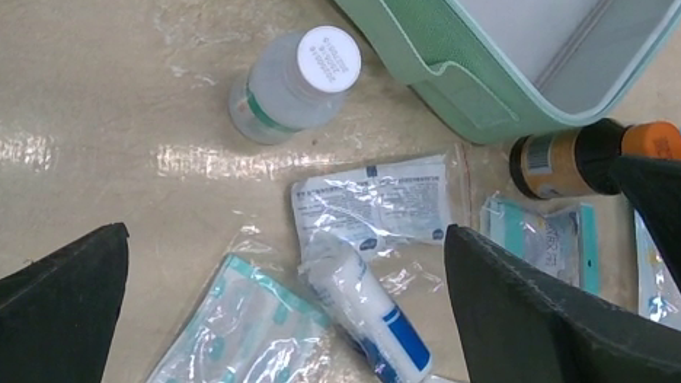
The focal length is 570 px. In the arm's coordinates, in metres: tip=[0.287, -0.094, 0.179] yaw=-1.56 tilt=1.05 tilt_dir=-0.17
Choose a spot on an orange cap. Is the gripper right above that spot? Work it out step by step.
Orange cap: pixel (658, 139)
Where the gripper would land: (199, 237)
Gap right in the image ≈ 0.219 m
Gap up in the image ≈ 0.051 m
Image right, in the arm's axes = (cos(yaw), sin(yaw)) = (cos(-1.56), sin(-1.56)) = (0.011, -1.000)
Image up, in the arm's axes = (-sin(yaw), cos(yaw)) = (1.000, 0.011)
Move = gap right × image right + gap up × image up = 0.219 × (0.011, -1.000) + 0.051 × (1.000, 0.011) = (0.053, -0.218) m
Target = tip + move = (0.287, -0.094) + (0.053, -0.218) = (0.340, -0.312) m
Length of the move = √(0.053² + (-0.218)²) = 0.224 m
Lined up (within 0.02 m)? 0.224 ≥ 0.02, so no
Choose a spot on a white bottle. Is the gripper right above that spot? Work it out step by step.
White bottle: pixel (296, 85)
Where the gripper would land: (199, 237)
Gap right in the image ≈ 0.025 m
Gap up in the image ≈ 0.062 m
Image right, in the arm's axes = (cos(yaw), sin(yaw)) = (cos(-1.56), sin(-1.56)) = (0.011, -1.000)
Image up, in the arm's axes = (-sin(yaw), cos(yaw)) = (1.000, 0.011)
Move = gap right × image right + gap up × image up = 0.025 × (0.011, -1.000) + 0.062 × (1.000, 0.011) = (0.062, -0.024) m
Target = tip + move = (0.287, -0.094) + (0.062, -0.024) = (0.349, -0.118) m
Length of the move = √(0.062² + (-0.024)²) = 0.066 m
Lined up (within 0.02 m)? 0.066 ≥ 0.02, so no
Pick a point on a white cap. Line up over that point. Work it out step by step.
White cap: pixel (328, 51)
Where the gripper would land: (199, 237)
Gap right in the image ≈ 0.036 m
Gap up in the image ≈ 0.075 m
Image right, in the arm's axes = (cos(yaw), sin(yaw)) = (cos(-1.56), sin(-1.56)) = (0.011, -1.000)
Image up, in the arm's axes = (-sin(yaw), cos(yaw)) = (1.000, 0.011)
Move = gap right × image right + gap up × image up = 0.036 × (0.011, -1.000) + 0.075 × (1.000, 0.011) = (0.075, -0.035) m
Target = tip + move = (0.287, -0.094) + (0.075, -0.035) = (0.362, -0.129) m
Length of the move = √(0.075² + (-0.035)²) = 0.083 m
Lined up before the move (within 0.02 m)? 0.083 ≥ 0.02, so no
